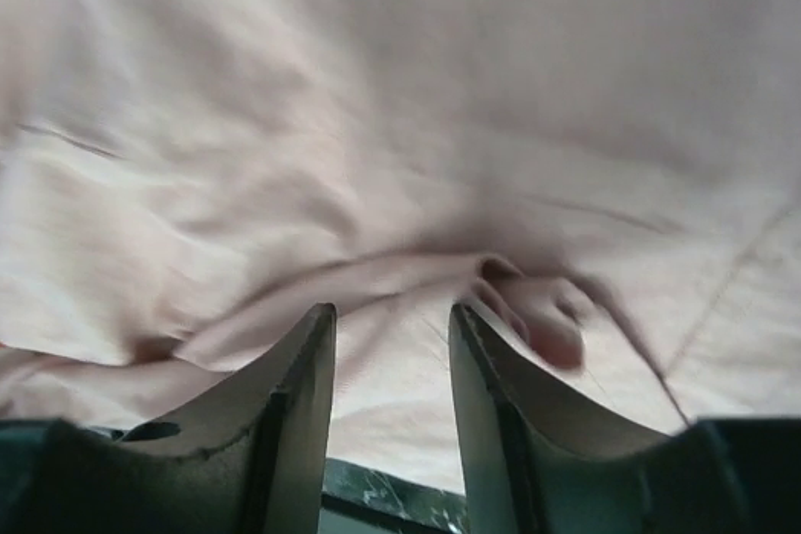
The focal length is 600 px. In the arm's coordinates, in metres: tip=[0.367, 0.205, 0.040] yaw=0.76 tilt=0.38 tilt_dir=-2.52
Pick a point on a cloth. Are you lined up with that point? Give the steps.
Cloth: pixel (216, 100)
Spot straight below the gripper: (411, 275)
Gap right in the picture ≈ -0.055 m
Gap up in the picture ≈ 0.037 m
Picture right, in the arm's axes = (cos(yaw), sin(yaw)) = (cos(0.76), sin(0.76)) = (0.725, 0.689)
Picture up, in the arm's axes = (-sin(yaw), cos(yaw)) = (-0.689, 0.725)
Move = gap right × picture right + gap up × picture up = -0.055 × (0.725, 0.689) + 0.037 × (-0.689, 0.725) = (-0.065, -0.011) m
Target = tip + move = (0.367, 0.205) + (-0.065, -0.011) = (0.302, 0.194) m
Distance to move = √((-0.065)² + (-0.011)²) = 0.066 m
Lined up (within 0.02 m)? 0.066 ≥ 0.02, so no
